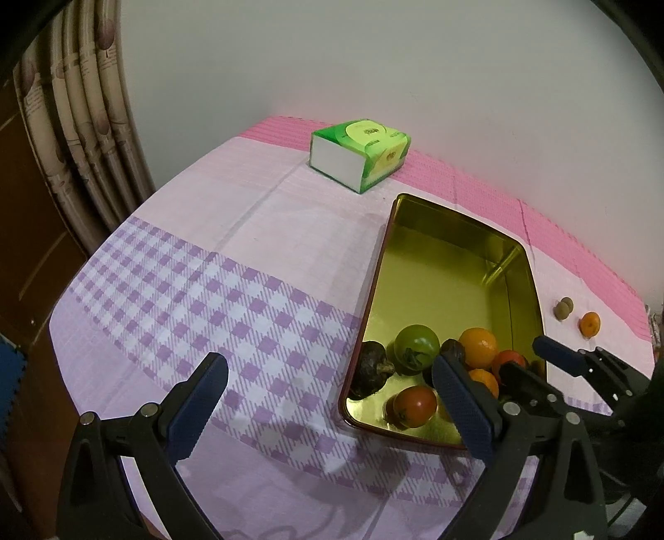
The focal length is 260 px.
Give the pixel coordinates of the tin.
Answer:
[376,287]

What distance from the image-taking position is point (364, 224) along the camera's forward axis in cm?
29.7

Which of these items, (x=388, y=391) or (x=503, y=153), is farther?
(x=503, y=153)

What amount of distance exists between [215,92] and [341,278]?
2.026ft

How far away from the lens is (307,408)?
0.582 ft

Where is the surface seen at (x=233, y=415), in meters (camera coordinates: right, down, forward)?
(-0.074, 0.101, 0.166)

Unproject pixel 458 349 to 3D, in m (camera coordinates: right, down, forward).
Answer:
(0.101, 0.053, 0.180)

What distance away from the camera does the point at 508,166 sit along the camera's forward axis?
0.38 m

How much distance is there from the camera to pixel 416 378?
199 millimetres

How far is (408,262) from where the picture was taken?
0.889ft

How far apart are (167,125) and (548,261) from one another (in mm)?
1070

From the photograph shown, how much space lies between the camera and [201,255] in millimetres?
244

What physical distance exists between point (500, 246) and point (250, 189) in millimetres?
331

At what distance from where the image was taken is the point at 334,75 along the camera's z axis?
0.38 m

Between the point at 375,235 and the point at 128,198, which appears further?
the point at 128,198

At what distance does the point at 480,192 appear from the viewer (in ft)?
1.29

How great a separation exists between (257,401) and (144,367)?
0.352ft

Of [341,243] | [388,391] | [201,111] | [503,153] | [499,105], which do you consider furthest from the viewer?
[201,111]
